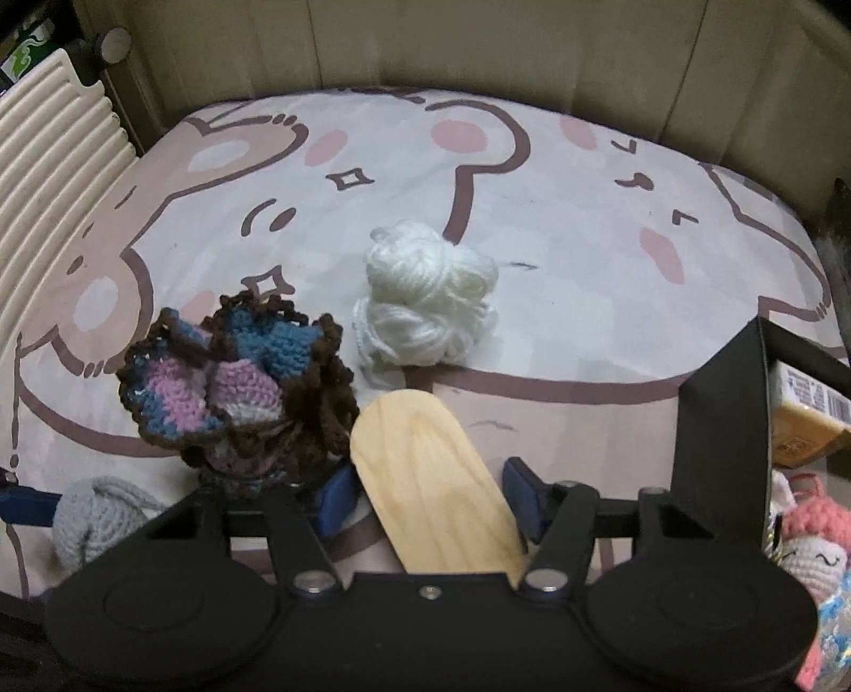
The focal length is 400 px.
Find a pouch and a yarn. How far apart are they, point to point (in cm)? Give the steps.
Pouch: pixel (234, 384), depth ~ 12.8 cm
Yarn: pixel (428, 301), depth ~ 15.7 cm
Difference across the image ~ 7.5 cm
Depth difference = 15.7 - 12.8 = 2.9 cm
Total distance = sqrt(difference across the image**2 + depth difference**2) = sqrt(7.5**2 + 2.9**2) = 8.0 cm
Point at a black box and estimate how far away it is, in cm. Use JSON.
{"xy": [718, 426], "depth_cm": 13.5}
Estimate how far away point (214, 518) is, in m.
0.071
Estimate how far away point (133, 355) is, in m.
0.117
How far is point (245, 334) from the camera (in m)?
0.139
